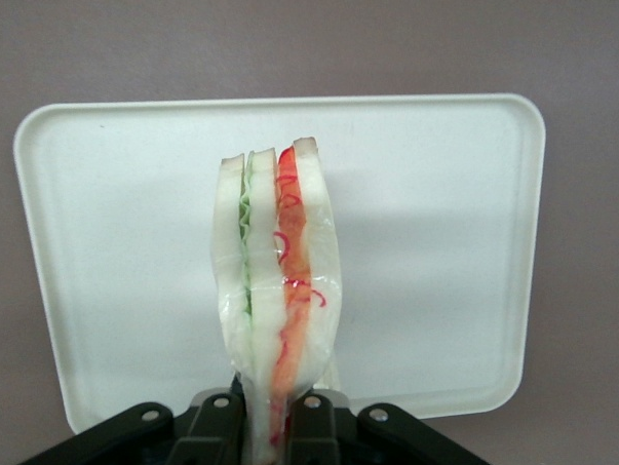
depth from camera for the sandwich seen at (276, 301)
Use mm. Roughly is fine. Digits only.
136
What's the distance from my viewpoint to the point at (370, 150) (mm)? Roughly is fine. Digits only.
303
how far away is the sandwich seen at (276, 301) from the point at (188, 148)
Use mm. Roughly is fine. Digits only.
191
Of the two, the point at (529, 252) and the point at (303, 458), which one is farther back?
point at (529, 252)
